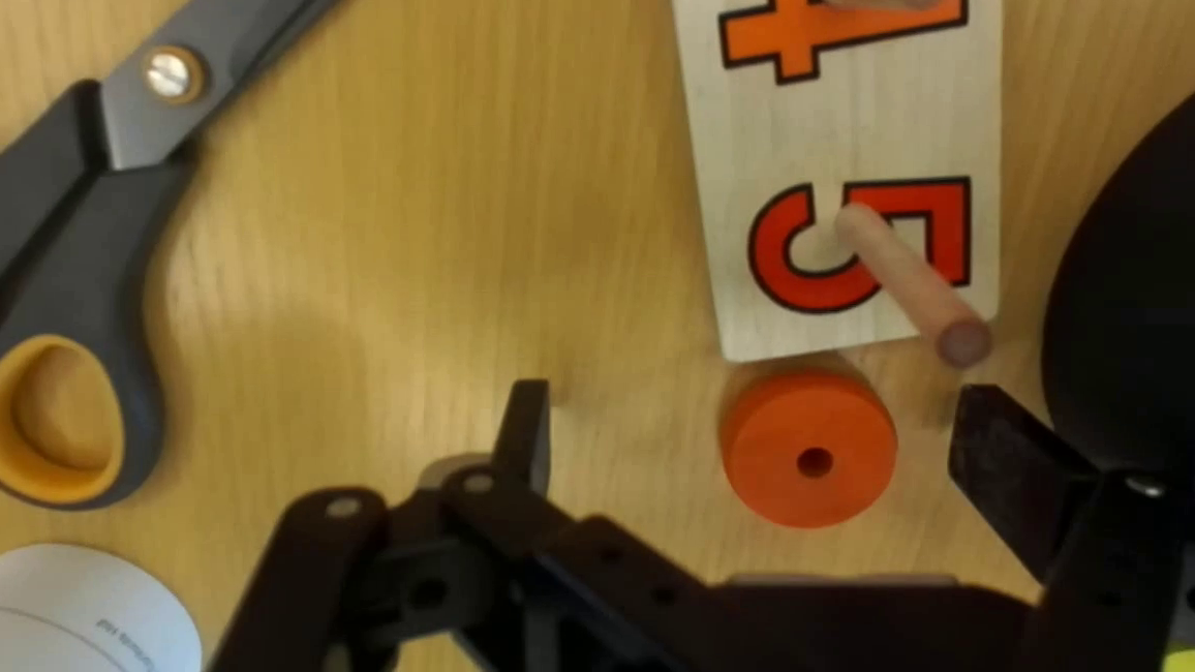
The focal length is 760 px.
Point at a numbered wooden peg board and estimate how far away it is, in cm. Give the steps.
Position in the image: (844, 104)
Edge pixels: (693, 144), (1000, 144)
Size in the image = 1000 - 693 = 307 px
Actual size ~ 5.3 cm
Distance = focal length * actual size / size in the image = 760 * 5.3 / 307 = 13.1 cm
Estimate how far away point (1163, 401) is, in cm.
11.9
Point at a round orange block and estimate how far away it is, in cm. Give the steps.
Position in the image: (807, 425)
Edge pixels: (723, 461), (895, 438)
Size in the image = sqrt((895 - 723)**2 + (461 - 438)**2) = 174 px
Actual size ~ 3.6 cm
Distance = focal length * actual size / size in the image = 760 * 3.6 / 174 = 15.7 cm
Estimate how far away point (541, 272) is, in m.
0.15
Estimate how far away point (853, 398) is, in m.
0.15
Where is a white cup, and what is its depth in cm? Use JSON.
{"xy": [58, 611], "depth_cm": 16.5}
